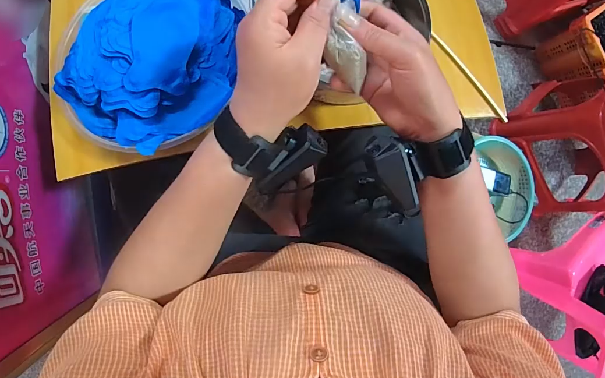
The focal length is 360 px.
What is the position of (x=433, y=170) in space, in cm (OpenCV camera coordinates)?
(11.0, -1.8, 28.7)

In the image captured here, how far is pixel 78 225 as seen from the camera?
54.3 cm

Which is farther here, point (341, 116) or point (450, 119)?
point (341, 116)

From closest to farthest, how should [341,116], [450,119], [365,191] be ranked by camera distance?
[450,119], [341,116], [365,191]

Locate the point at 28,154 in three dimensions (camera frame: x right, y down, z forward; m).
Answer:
(-0.395, -0.063, 0.409)

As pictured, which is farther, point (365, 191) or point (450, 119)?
point (365, 191)

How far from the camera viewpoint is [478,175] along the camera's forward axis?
29.6 cm

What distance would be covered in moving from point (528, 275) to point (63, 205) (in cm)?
99.8

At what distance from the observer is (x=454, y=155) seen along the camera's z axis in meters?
0.274

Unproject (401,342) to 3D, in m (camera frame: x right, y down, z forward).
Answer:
(0.075, 0.109, 0.237)

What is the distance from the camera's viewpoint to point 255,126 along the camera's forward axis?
0.264m

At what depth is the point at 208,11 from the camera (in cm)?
36.4

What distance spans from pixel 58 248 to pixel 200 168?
0.371m

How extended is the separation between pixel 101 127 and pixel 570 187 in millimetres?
1294

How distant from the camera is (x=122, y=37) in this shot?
1.033 feet

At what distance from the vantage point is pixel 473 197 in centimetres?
29.4

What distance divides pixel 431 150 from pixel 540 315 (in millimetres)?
1069

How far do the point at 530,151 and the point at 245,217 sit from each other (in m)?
0.765

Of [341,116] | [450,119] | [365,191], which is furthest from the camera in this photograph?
[365,191]

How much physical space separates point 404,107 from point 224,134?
14.6 centimetres

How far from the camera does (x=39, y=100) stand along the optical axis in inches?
17.23

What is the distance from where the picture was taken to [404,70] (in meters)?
0.253
